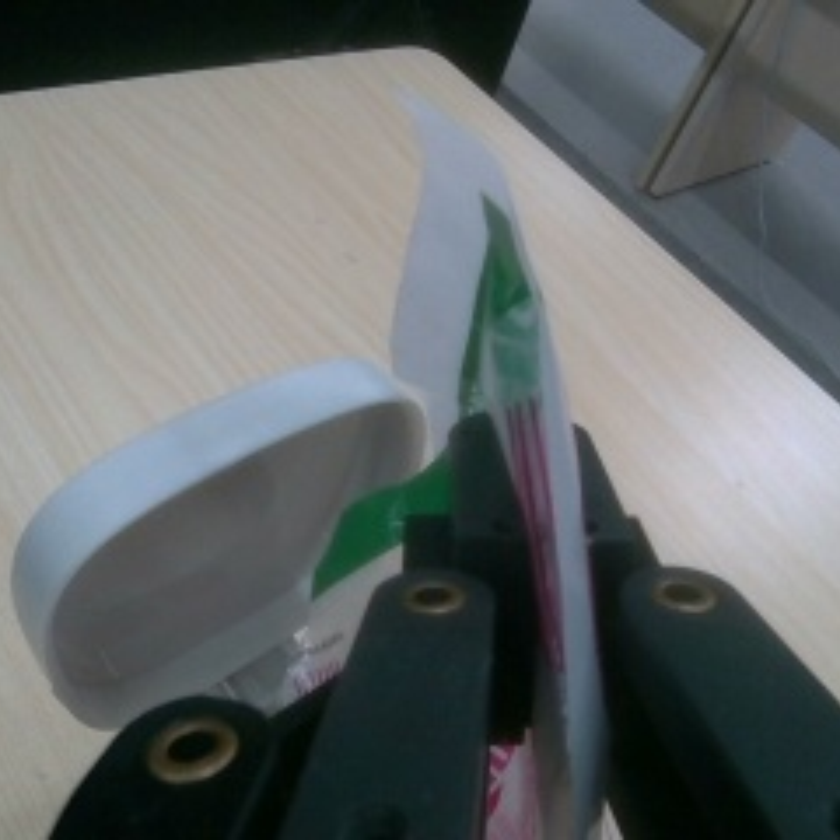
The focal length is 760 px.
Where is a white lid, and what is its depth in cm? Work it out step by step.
Pixel: (176, 540)
Opposite edges: (32, 643), (421, 420)
Apparent size = √((421 - 32)² + (643 - 420)²) = 448 px
Physical size ≈ 6.6 cm
Distance = focal length · physical size / apparent size = 760 · 6.6 / 448 = 11.2 cm
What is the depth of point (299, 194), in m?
0.43
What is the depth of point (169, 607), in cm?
13.4
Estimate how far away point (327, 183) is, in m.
0.44
